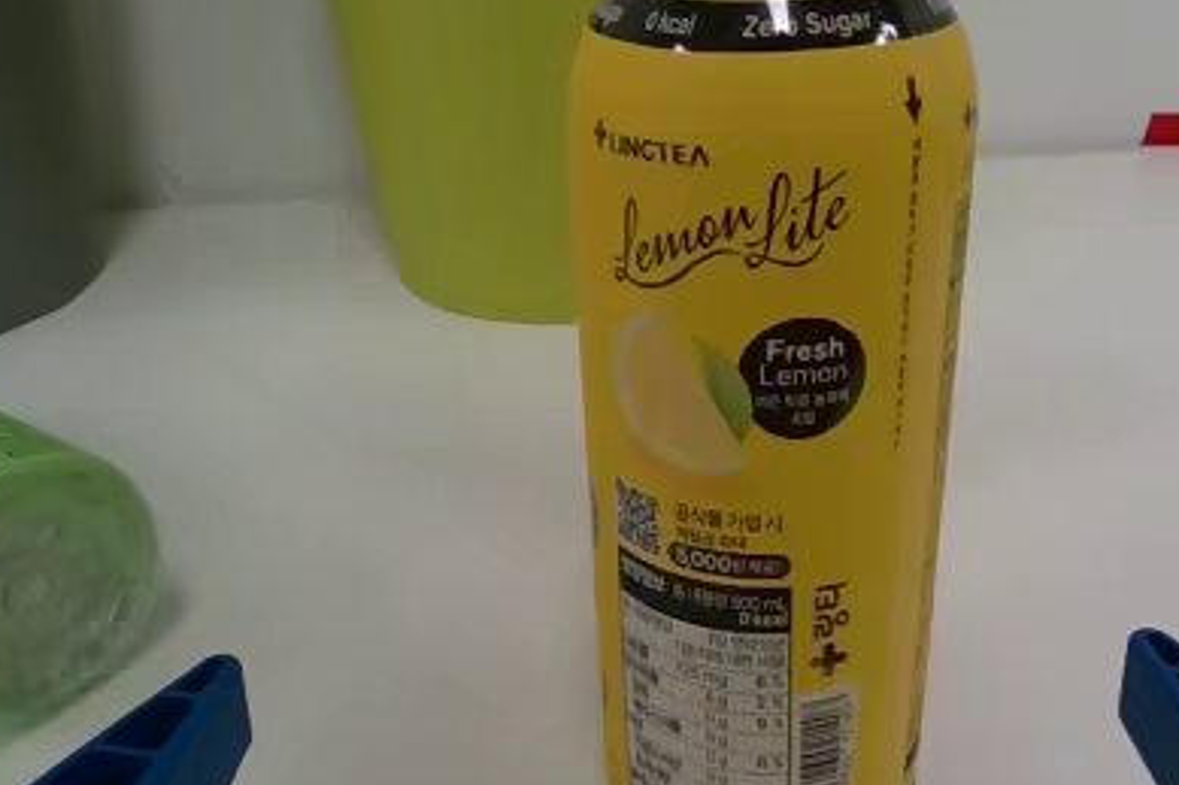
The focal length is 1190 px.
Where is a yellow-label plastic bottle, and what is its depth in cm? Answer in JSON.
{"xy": [768, 159], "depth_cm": 15.7}
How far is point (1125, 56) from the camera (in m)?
0.618
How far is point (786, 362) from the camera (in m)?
0.170
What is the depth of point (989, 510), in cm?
34.3
